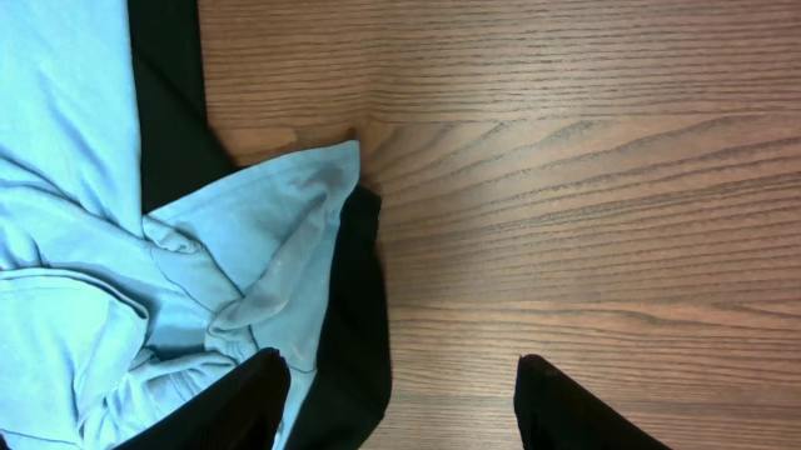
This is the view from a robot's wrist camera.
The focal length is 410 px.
Distance from the claw tips to the light-blue garment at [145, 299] is estimated at 25.6 centimetres.
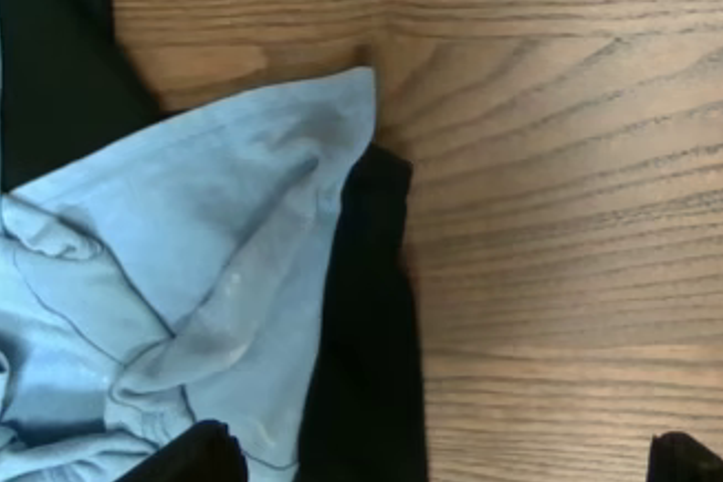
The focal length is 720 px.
Distance from the claw tips to the black garment at [76, 100] is estimated at 23.1 centimetres.
